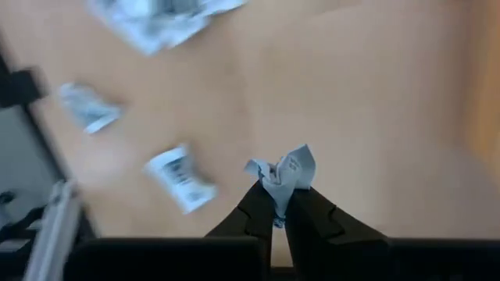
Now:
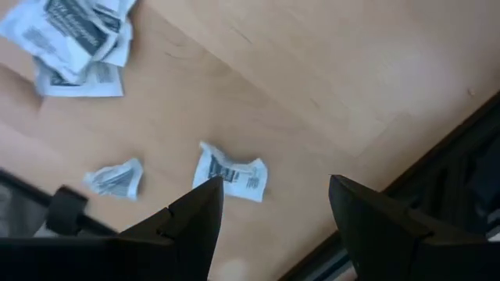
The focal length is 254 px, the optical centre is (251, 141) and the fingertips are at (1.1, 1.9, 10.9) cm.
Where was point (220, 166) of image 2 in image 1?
[179, 168]
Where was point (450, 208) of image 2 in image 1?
out of view
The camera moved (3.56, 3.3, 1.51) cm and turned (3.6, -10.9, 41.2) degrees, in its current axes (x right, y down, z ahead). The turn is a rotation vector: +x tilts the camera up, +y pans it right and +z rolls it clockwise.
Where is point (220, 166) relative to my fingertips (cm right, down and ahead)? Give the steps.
In image 1: (179, 168)
Lens distortion: small
Corrected for the turn = (179, 168) rotated by (-3.6, 10.9, -41.2) degrees = (265, 206)
Disparity in x = 265 - 220 = 45 px
Pixels from centre = 265 - 251 = 14 px
Depth = (focal length * move right - pixels from centre * move ahead) / disparity = (254 * 3.56 - 14 * 1.51) / 45 = (904.24 - 21.14) / 45 = 883.1 / 45 = 19.6 cm
Right of the camera = (x - centre x) * depth / focal length = (220 - 251) * 19.6 / 254 = -2.4 cm
Down from the camera = (y - centre y) * depth / focal length = (166 - 141) * 19.6 / 254 = 1.9 cm
Offset = (right, down, depth) - fingertips = (-2.4, 1.9, 19.6) - (1.1, 1.9, 10.9) = (-3.5, 0.0, 8.7) cm
Would closing now pinch that exact spot? no
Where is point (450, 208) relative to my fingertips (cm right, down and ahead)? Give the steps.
In image 1: out of view, so can't triangulate
Estimated depth ~ 15.7 cm
Right of the camera ~ 12.5 cm
Down from the camera ~ 4.2 cm
Offset = (right, down, depth) - fingertips = (12.5, 4.2, 15.7) - (1.1, 1.9, 10.9) = (11.4, 2.3, 4.8) cm
Would closing now pinch that exact spot? no
